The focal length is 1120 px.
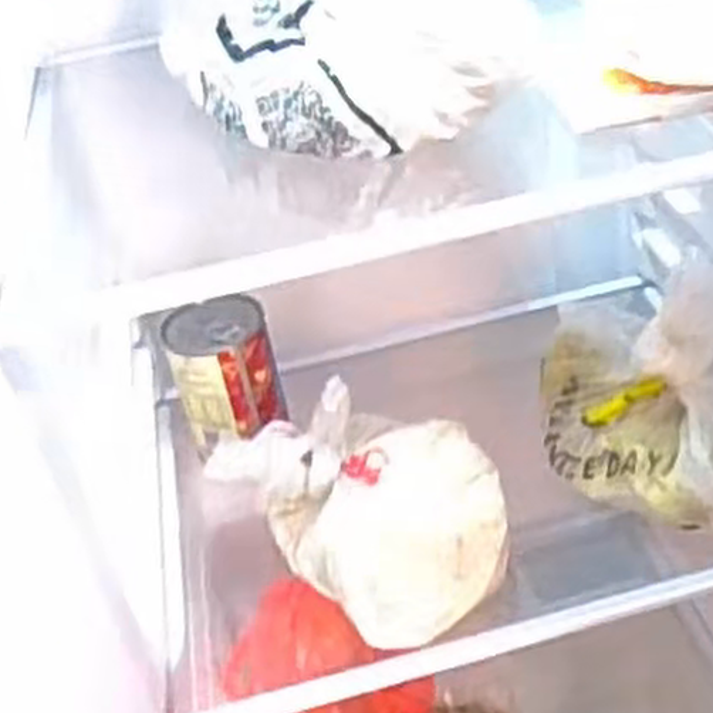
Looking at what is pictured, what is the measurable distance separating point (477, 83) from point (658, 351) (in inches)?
10.76

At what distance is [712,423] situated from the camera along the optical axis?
68.6 centimetres

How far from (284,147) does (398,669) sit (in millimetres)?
327

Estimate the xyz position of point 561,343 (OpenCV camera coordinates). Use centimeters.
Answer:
(15.0, -1.0, 80.6)

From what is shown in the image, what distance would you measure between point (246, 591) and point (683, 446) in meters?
0.457

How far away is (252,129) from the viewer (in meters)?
0.586

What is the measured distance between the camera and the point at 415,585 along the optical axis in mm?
647

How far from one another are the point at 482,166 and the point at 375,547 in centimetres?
23.0

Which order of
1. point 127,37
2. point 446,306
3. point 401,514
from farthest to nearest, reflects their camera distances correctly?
point 446,306
point 127,37
point 401,514

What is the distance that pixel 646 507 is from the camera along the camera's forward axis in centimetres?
70.0

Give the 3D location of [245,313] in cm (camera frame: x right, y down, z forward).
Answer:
(-7.6, -3.0, 79.6)

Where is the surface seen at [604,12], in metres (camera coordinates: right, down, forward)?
(0.140, -0.194, 0.623)

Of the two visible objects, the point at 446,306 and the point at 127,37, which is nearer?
the point at 127,37

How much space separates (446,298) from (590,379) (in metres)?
0.183

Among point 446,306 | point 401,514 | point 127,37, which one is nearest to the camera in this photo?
point 401,514

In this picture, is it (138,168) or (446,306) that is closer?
(138,168)

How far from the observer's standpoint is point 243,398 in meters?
0.790

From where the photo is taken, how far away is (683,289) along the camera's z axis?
0.710 m

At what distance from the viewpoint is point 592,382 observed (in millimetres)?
764

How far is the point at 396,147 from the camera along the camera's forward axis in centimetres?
56.7

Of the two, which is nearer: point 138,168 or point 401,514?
point 401,514

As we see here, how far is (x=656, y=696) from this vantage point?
115.2 cm

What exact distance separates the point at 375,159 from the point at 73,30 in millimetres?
302
